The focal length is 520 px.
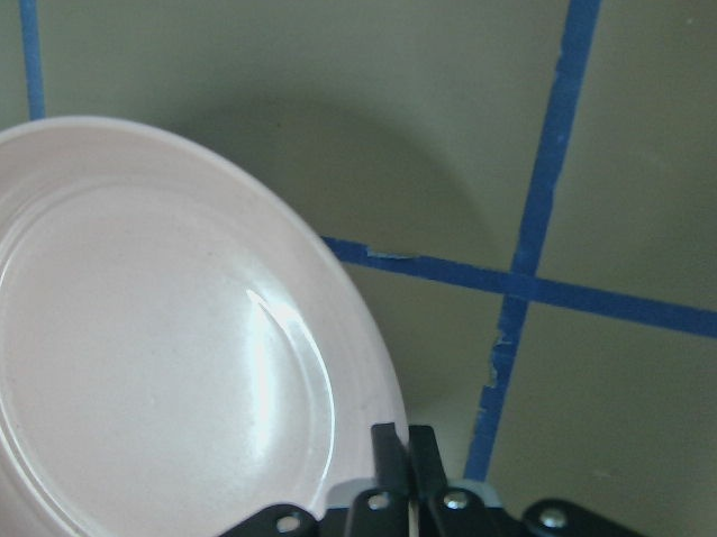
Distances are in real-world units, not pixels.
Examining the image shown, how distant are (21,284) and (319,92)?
0.146 metres

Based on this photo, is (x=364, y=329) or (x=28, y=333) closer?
(x=364, y=329)

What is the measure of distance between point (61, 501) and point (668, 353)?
0.859 feet

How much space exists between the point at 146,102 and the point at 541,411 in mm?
245

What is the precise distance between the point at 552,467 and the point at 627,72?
0.175 m

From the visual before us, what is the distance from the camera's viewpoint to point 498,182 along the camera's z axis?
21.9 cm

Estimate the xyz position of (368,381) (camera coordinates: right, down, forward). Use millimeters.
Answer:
(3, 36, 164)

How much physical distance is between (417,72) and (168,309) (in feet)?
0.456

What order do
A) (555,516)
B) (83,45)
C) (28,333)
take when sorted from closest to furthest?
(555,516) → (28,333) → (83,45)

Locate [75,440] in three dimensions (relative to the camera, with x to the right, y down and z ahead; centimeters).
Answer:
(-11.6, 7.1, 21.4)

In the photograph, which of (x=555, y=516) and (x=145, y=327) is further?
(x=145, y=327)

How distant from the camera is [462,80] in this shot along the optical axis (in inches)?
8.42

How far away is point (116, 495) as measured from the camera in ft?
0.699

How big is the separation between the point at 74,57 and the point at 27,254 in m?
0.128

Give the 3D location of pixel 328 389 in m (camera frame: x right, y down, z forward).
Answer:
(-0.010, 0.042, 0.180)

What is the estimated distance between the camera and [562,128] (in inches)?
8.12

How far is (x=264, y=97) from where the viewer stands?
24.4 cm

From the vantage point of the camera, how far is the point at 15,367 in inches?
8.43

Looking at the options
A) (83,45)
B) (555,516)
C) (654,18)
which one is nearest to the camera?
(555,516)

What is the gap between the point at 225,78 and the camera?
24.8 centimetres

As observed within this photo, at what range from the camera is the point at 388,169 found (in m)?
0.233

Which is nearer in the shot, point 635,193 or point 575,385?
point 635,193

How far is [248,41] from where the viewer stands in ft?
0.785
